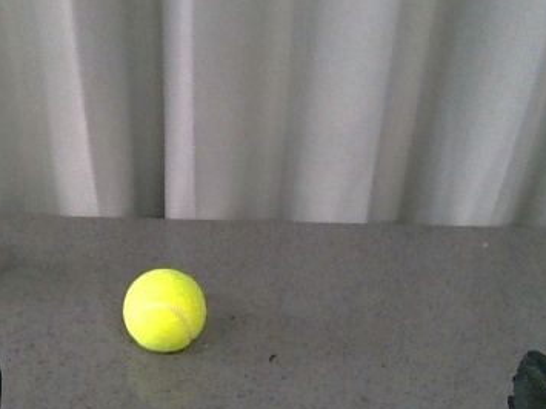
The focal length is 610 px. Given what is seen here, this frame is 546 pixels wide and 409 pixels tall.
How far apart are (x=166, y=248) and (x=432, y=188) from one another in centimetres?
32.5

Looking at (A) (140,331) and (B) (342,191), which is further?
(B) (342,191)

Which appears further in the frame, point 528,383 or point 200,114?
point 200,114

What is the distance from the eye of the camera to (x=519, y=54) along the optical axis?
63.8cm

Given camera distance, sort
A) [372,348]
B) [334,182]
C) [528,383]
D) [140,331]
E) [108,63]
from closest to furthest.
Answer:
[528,383] → [140,331] → [372,348] → [108,63] → [334,182]

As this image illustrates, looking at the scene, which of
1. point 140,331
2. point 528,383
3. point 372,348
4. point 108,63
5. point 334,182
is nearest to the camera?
point 528,383

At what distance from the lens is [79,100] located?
2.008 feet

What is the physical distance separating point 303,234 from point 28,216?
1.042 ft

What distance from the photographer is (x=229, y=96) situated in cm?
64.6

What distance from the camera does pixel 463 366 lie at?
0.520 meters

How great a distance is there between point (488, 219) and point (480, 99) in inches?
5.79

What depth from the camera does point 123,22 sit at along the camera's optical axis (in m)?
0.603

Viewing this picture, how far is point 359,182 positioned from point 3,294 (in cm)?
39.7

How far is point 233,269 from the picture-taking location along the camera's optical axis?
0.619 m

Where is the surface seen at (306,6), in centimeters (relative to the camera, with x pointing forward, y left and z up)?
(62.5, -3.2, 19.6)

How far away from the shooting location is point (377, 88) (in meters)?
0.642

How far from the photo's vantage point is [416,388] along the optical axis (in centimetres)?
49.2

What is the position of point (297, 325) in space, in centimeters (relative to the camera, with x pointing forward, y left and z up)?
(54.9, -2.1, -10.8)

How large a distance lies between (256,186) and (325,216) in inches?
3.45

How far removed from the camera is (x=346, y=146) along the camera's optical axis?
2.224ft

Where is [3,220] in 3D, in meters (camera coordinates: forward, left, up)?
(0.669, 0.307, -0.018)

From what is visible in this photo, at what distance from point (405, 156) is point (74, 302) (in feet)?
1.335

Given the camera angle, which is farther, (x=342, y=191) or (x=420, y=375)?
(x=342, y=191)
